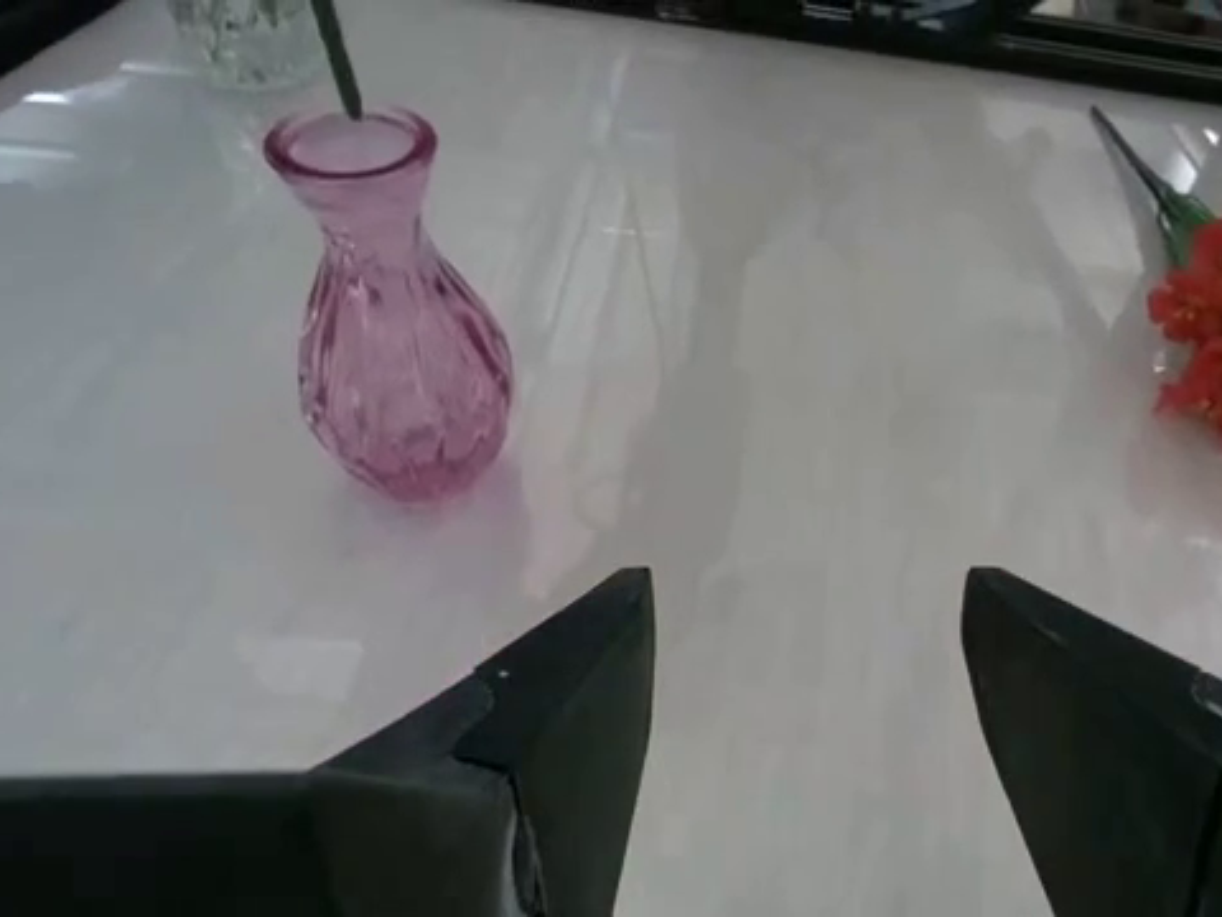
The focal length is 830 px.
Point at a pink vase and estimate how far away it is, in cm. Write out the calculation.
Location: (406, 352)
Edges: (367, 115), (423, 501)
Size in pixels = √((423 − 367)² + (501 − 115)²) = 390 px
True size ≈ 11.0 cm
Depth = focal length × true size ÷ size in pixels = 830 × 11.0 ÷ 390 = 23.4 cm
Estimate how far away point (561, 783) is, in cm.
6.8
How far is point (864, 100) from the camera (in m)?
0.496
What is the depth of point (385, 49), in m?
0.469
